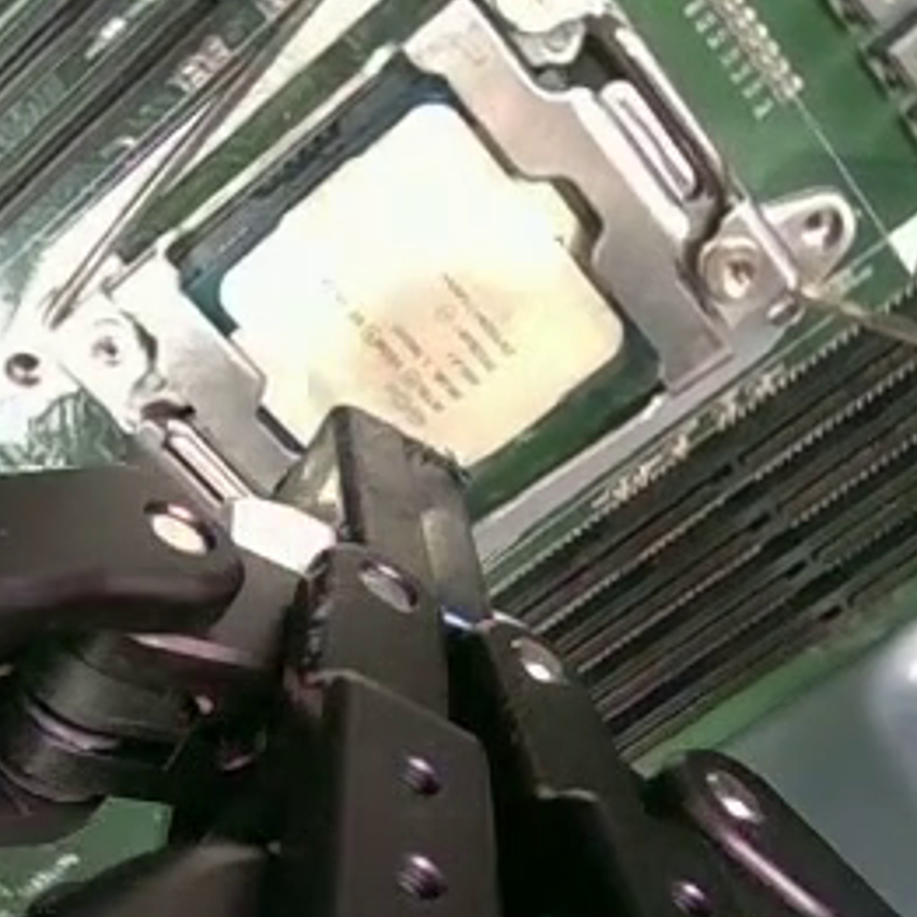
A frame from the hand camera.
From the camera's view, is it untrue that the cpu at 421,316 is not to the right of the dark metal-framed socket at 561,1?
No.
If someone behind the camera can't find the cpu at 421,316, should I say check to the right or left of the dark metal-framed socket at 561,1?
Left.
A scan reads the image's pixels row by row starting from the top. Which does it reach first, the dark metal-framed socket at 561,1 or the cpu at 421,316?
The dark metal-framed socket.
